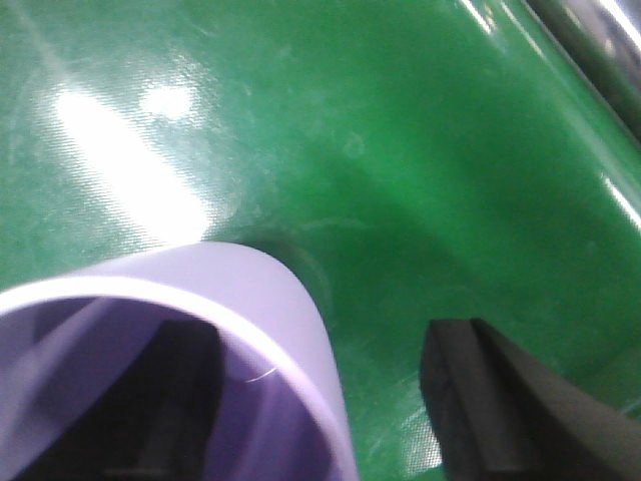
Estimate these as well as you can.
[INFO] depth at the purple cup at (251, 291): 0.103 meters
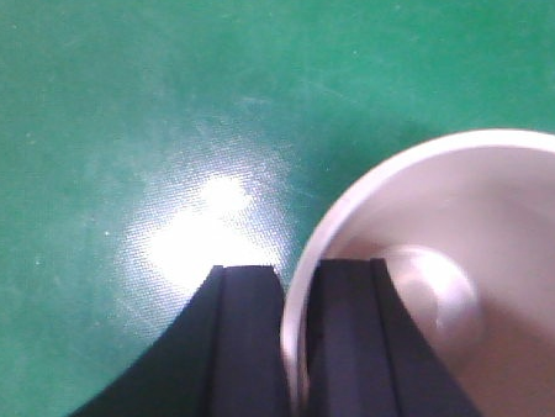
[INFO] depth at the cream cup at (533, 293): 0.156 meters
